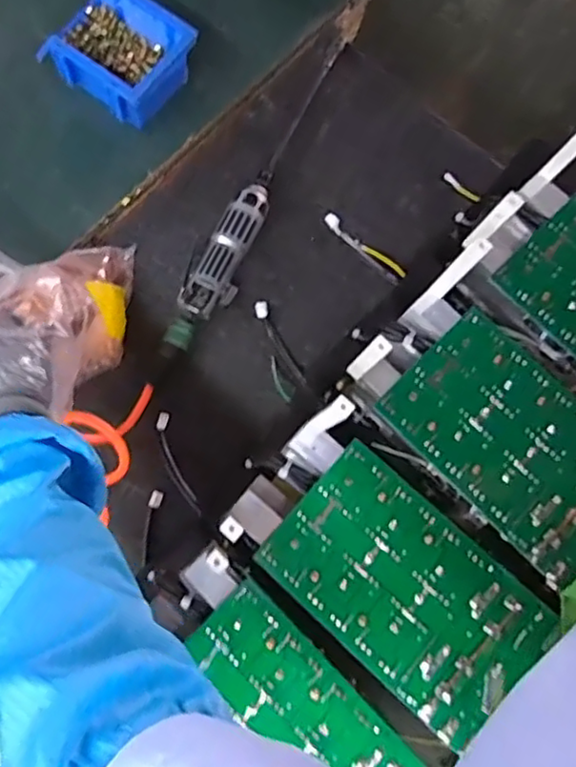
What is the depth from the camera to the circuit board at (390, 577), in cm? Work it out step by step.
Edges: (298, 502), (509, 691)
Physical size parallel to the image plane ≈ 21.4 cm
Size in pixels = √((509 - 298)² + (691 - 502)²) = 283 px
Focal length ≈ 620 px
Depth = focal length × physical size / size in pixels = 620 × 21.4 / 283 = 46.9 cm
